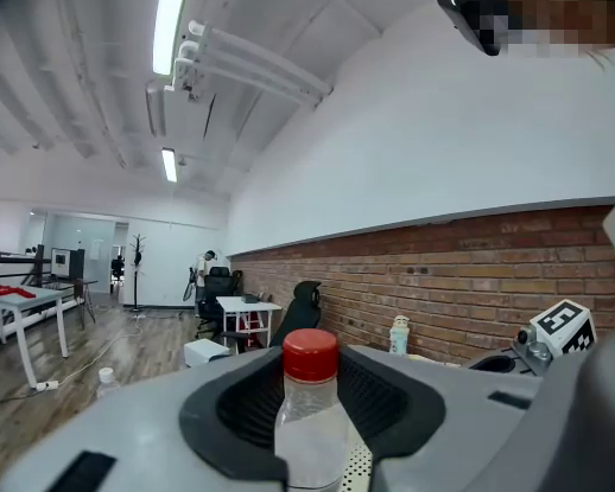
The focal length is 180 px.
How far apart are the spot at column 368, row 262 and the red cap seen at column 311, row 356 in real space, point to point (meters)? Answer: The distance is about 1.08 meters.
Need depth of the red cap seen at column 311, row 356 from the camera. Answer in meters. Answer: The depth is 0.08 meters.
Depth-wise, how much farther is the spot at column 222, row 187 than the spot at column 277, row 172 (meters)? Answer: 2.20 meters, approximately.
